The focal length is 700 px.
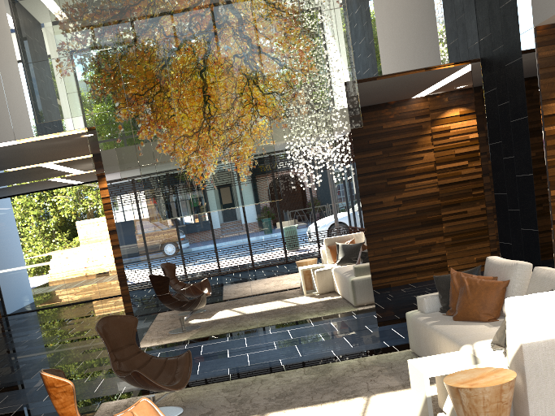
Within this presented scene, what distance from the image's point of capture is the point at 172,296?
806cm

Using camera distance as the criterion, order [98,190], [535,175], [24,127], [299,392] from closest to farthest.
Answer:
[299,392] < [535,175] < [24,127] < [98,190]

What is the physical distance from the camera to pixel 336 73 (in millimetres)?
7263

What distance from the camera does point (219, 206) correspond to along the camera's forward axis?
718 cm

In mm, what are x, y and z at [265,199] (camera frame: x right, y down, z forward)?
(-125, -75, 7214)

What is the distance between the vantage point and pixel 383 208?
11208 millimetres

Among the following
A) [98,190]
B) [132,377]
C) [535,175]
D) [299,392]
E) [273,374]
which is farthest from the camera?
[98,190]

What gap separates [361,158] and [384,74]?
9.90 ft

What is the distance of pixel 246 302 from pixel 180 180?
1.78 meters

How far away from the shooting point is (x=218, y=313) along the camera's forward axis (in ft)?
26.6

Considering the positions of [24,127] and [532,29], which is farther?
[24,127]

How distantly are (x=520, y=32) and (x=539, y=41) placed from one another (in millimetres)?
334

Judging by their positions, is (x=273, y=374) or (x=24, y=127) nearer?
(x=273, y=374)

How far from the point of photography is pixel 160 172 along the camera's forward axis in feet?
23.4

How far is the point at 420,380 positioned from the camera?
14.5 ft

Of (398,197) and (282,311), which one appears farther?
(398,197)

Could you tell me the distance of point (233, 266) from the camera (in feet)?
26.6

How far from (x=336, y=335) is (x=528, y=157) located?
2789 millimetres

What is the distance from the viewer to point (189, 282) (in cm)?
808

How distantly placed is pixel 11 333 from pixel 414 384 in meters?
10.6

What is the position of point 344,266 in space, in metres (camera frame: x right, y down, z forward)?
(0.77, 0.69, 8.20)

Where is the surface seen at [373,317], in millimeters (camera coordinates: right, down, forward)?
(1133, 1284, 8230)

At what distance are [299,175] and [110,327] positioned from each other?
9.97ft
